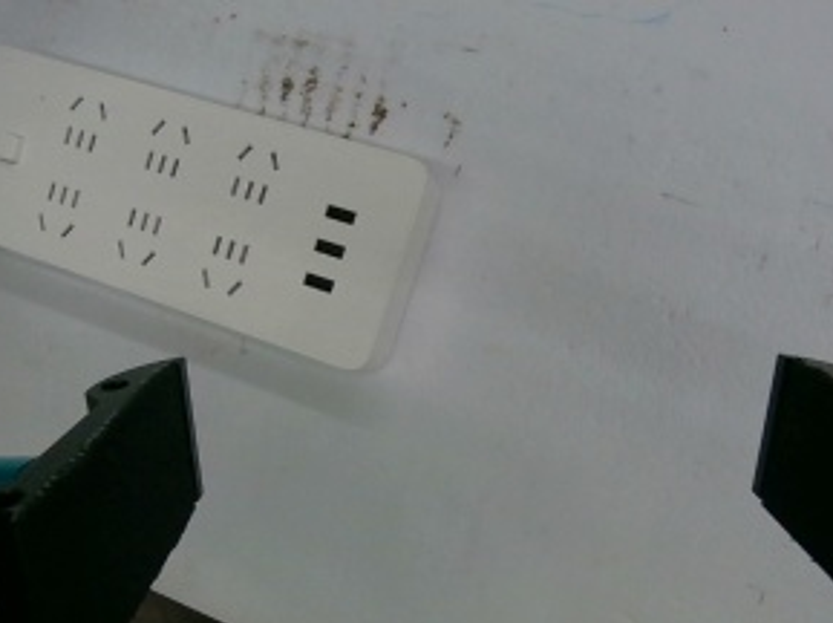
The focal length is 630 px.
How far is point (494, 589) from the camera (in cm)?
25.9
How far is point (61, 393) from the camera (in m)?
0.302
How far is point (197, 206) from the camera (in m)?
0.257
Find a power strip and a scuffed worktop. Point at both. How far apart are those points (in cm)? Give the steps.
Power strip: at (188, 203), depth ≈ 25.8 cm
Scuffed worktop: at (667, 359), depth ≈ 24.6 cm
Difference across the image ≈ 20.3 cm
Depth difference = 25.8 - 24.6 = 1.2 cm
Total distance = √(difference across the image² + depth difference²) = √(20.3² + 1.2²) = 20.3 cm
